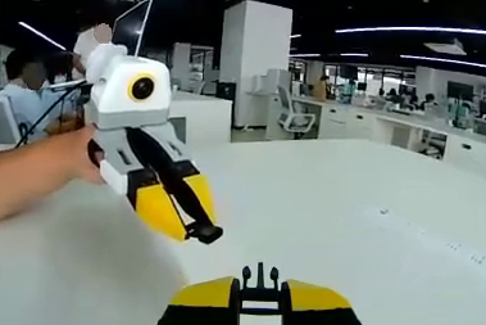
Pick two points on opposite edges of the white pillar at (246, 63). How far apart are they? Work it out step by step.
True span ≈ 128.3 cm
Edge pixels: (221, 62), (288, 67)
Span in the image = sqrt((288 - 221)^2 + (67 - 62)^2) = 67 px
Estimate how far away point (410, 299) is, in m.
0.202
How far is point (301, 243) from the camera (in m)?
0.301
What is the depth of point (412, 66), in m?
4.451
